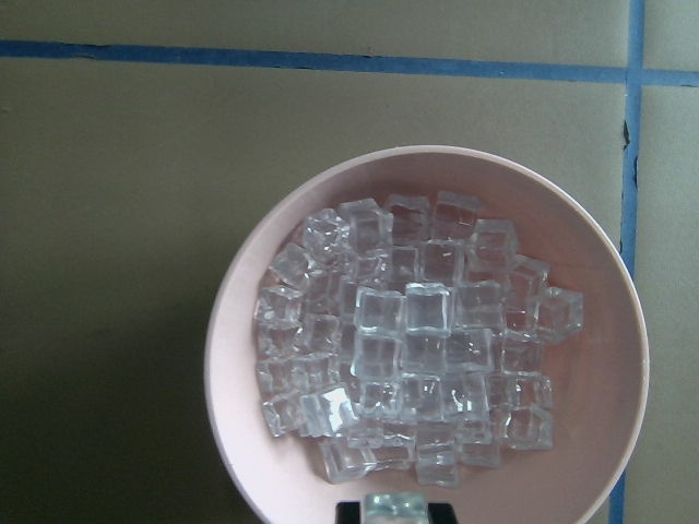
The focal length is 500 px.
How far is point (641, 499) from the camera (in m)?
0.34
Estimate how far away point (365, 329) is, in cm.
26.4
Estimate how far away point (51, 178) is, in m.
0.31
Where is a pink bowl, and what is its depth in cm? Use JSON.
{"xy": [559, 486], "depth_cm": 25.6}
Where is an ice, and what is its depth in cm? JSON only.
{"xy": [409, 210], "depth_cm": 27.6}
